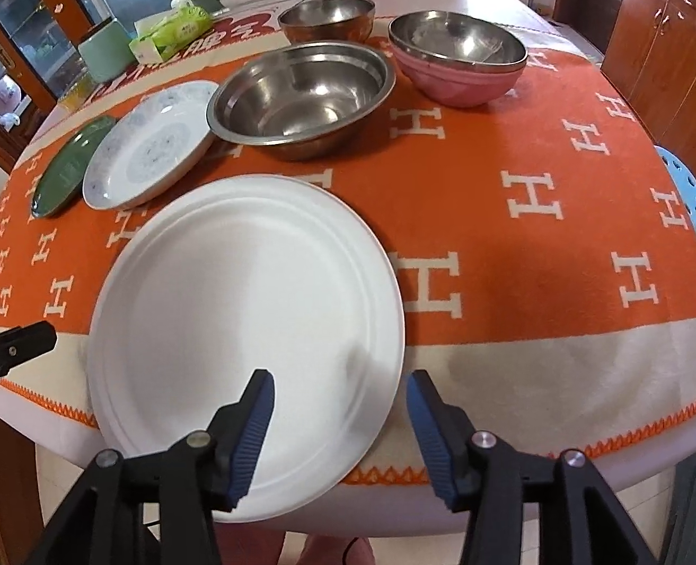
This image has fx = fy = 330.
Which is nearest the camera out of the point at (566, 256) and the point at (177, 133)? The point at (566, 256)
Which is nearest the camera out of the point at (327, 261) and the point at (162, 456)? The point at (162, 456)
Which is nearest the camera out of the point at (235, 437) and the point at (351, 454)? The point at (235, 437)
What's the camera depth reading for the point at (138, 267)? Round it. 0.21 m
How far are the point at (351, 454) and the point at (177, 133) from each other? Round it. 0.32 m
